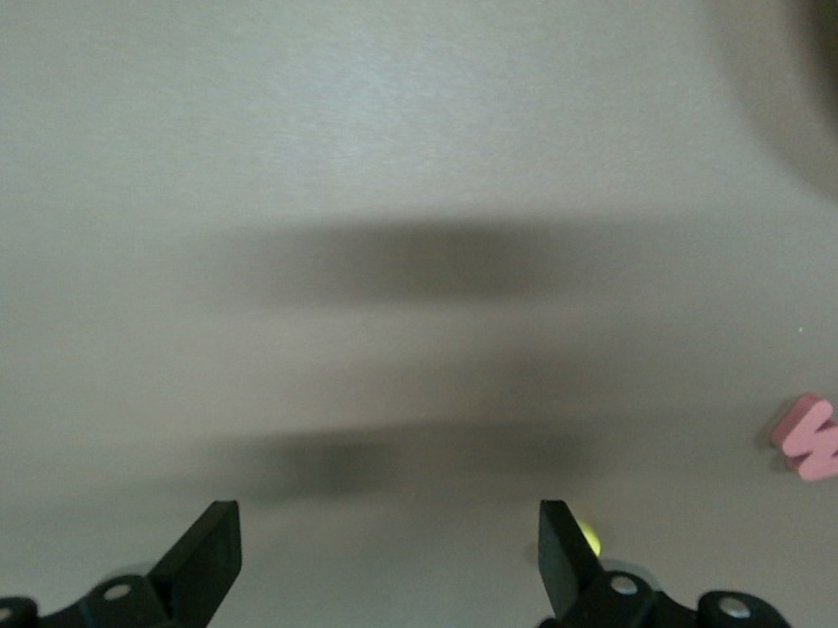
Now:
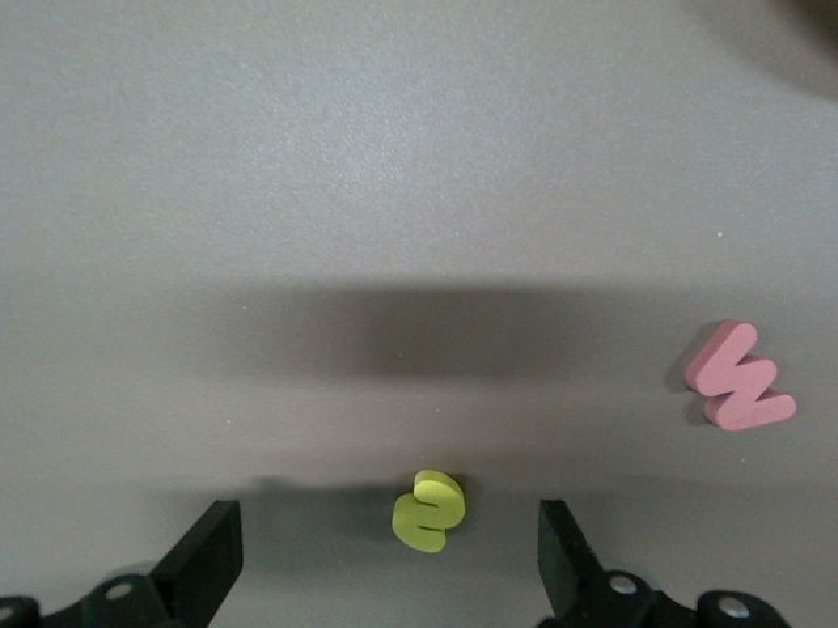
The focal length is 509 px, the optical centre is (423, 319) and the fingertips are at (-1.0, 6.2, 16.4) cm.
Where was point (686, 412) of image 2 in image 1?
[771, 464]
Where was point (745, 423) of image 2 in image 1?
[821, 474]
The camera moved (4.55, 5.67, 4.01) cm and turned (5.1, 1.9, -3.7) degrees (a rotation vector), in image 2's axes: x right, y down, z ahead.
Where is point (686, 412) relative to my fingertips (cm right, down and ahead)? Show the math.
Match in image 1: (771, 464)
Lens distortion: small
With the camera's turn undone = (771, 464) rotated by (-5.1, -1.9, 3.7) degrees = (746, 533)
Shift in y = 533 − 412 = 121 px
Pixels from centre = 533 − 319 = 214 px
Depth = (focal length × move down − pixels from centre × move ahead) ÷ shift = (509 × 5.67 − 214 × 4.01) ÷ 121 = (2886.03 − 858.14) ÷ 121 = 2027.89 ÷ 121 = 16.8 cm
Right of the camera = (x − centre x) × depth ÷ focal length = (686 − 423) × 16.8 ÷ 509 = 8.7 cm
Down from the camera = (y − centre y) × depth ÷ focal length = (412 − 319) × 16.8 ÷ 509 = 3.1 cm
From the fingertips = (right, down, depth) − fingertips = (8.7, 3.1, 16.8) − (-1.0, 6.2, 16.4) = (9.7, -3.1, 0.4) cm
Between the fingers? no
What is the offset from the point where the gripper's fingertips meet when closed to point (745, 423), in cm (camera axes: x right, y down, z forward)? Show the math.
Match in image 1: (821, 474)
Lens distortion: small
With the camera's turn undone = (821, 474) rotated by (-5.1, -1.9, 3.7) degrees = (795, 546)
Shift in y = 546 − 423 = 123 px
Pixels from centre = 546 − 319 = 227 px
Depth = (focal length × move down − pixels from centre × move ahead) ÷ shift = (509 × 5.67 − 227 × 4.01) ÷ 123 = (2886.03 − 910.27) ÷ 123 = 1975.76 ÷ 123 = 16.1 cm
Right of the camera = (x − centre x) × depth ÷ focal length = (745 − 423) × 16.1 ÷ 509 = 10.2 cm
Down from the camera = (y − centre y) × depth ÷ focal length = (423 − 319) × 16.1 ÷ 509 = 3.3 cm
From the fingertips = (right, down, depth) − fingertips = (10.2, 3.3, 16.1) − (-1.0, 6.2, 16.4) = (11.2, -2.9, -0.3) cm
Between the fingers? no
